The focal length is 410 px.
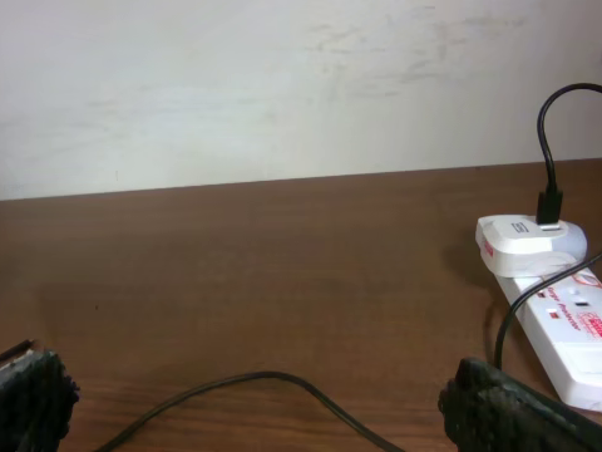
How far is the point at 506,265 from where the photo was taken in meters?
0.346

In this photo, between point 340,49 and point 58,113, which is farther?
point 58,113

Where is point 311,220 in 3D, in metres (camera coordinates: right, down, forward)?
(0.012, -0.007, 0.515)

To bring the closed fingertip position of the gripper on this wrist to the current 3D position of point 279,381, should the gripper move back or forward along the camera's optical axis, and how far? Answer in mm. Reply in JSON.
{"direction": "forward", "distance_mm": 209}

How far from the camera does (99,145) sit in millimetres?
620

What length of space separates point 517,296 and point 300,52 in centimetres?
39.7

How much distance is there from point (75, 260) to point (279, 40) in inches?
15.26

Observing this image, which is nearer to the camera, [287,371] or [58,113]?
[287,371]

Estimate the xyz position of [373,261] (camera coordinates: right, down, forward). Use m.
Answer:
(0.073, 0.037, 0.429)

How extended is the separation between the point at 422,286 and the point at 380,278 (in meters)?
0.038

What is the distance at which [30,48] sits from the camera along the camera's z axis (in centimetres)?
55.3

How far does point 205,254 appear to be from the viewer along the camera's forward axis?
0.466 metres

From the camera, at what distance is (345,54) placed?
1.802 feet

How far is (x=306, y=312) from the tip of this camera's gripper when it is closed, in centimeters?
27.8

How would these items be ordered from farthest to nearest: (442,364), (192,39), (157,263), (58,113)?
(58,113)
(192,39)
(157,263)
(442,364)

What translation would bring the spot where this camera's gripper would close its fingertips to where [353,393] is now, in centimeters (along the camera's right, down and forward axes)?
(4.6, 8.3, 19.6)

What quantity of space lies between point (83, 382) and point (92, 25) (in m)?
0.478

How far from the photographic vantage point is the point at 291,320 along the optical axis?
0.361 meters

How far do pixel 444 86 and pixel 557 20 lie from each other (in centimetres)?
14.3

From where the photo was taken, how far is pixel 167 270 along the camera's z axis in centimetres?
44.3

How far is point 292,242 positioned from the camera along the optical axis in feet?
1.553

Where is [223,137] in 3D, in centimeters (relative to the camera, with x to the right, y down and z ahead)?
(-11.7, -13.4, 60.8)

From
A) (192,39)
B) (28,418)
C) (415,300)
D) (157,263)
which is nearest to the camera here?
(28,418)

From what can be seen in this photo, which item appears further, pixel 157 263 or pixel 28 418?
pixel 157 263

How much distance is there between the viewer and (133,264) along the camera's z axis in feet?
1.507

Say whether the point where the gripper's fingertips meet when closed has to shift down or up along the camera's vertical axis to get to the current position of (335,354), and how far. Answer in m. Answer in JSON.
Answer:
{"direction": "down", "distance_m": 0.066}

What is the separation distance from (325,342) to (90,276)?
0.285 metres
